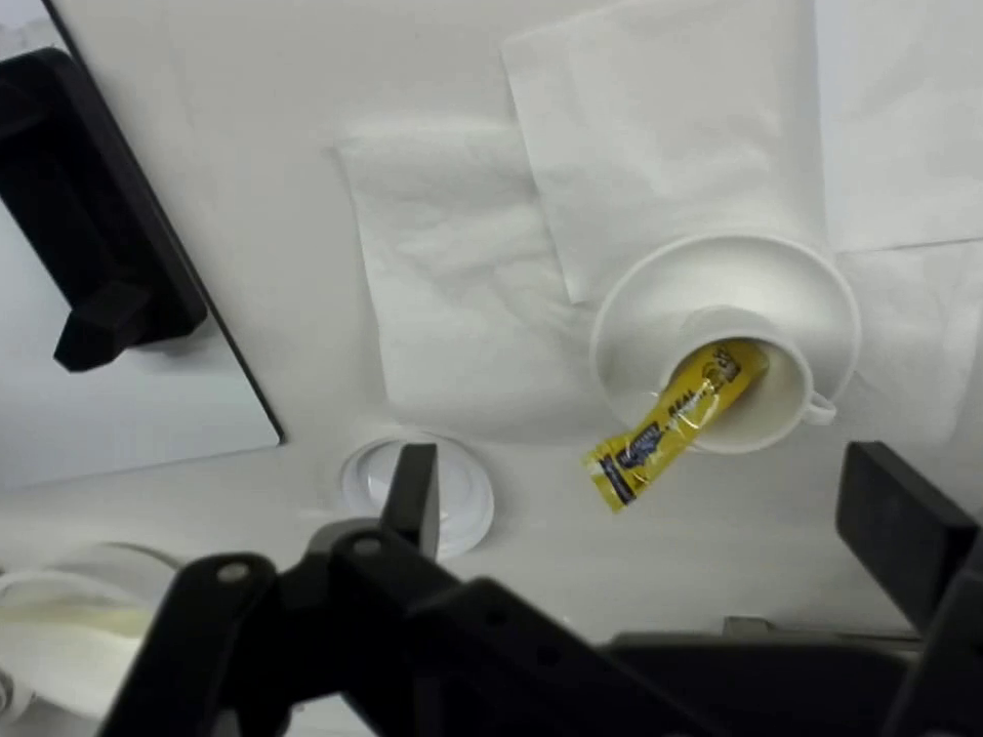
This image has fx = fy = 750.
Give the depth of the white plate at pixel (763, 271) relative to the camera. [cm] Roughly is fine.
approximately 34 cm

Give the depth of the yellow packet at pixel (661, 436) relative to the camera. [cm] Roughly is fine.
approximately 32 cm

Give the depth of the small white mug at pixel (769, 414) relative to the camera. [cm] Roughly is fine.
approximately 33 cm

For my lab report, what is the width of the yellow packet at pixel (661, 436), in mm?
approximately 24 mm

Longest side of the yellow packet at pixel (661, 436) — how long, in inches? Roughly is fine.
approximately 4 in

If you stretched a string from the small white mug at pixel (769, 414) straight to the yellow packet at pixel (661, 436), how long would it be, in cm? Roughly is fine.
approximately 5 cm

